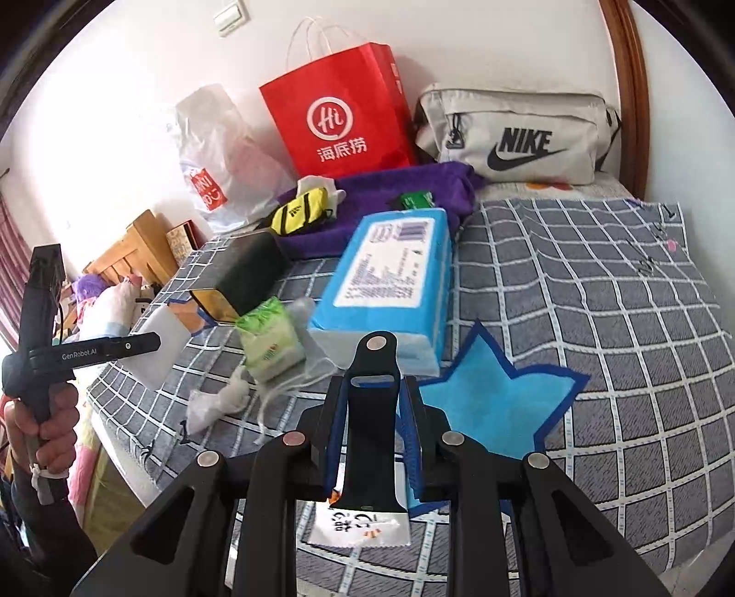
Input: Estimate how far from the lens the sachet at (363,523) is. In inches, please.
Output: 5.5 inches
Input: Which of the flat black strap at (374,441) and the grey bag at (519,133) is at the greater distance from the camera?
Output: The grey bag
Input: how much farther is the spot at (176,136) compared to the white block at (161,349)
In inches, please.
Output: 5.9 inches
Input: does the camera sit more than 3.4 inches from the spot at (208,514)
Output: Nope
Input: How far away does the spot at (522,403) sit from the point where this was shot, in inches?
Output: 6.4 inches
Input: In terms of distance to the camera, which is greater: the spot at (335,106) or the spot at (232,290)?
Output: The spot at (335,106)
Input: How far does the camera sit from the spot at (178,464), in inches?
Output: 7.8 inches
